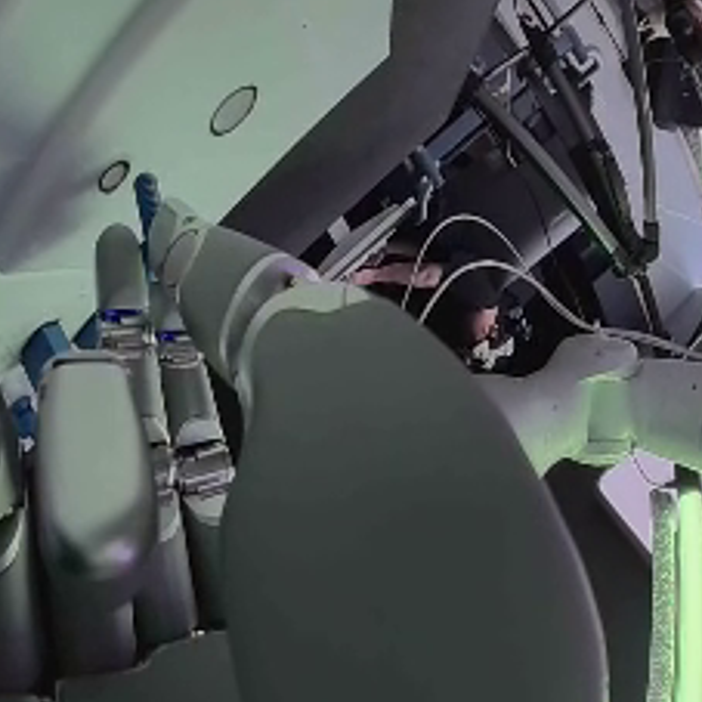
Could you tell me how far apart the point at (360, 236) and the point at (499, 196) really are (centimeters)?

about 54.1 cm

Which one is closer to the lens, the point at (128, 165) or the point at (29, 360), in this image?

the point at (128, 165)

How far back from the lens is the point at (326, 165) (centimeters)?

about 34.1 cm

how far away is the point at (239, 23) from the camera in this shot
In centimeters, please.

about 11.2 cm

distance the point at (326, 165) and the point at (239, 23)
In centimeters, please.

about 23.3 cm

Does the point at (499, 196) fall at a range of less than 300 cm from the camera? (Y/N)

Y

Distance from camera to the point at (1, 323): does it exceed 8 cm? (Y/N)

Y

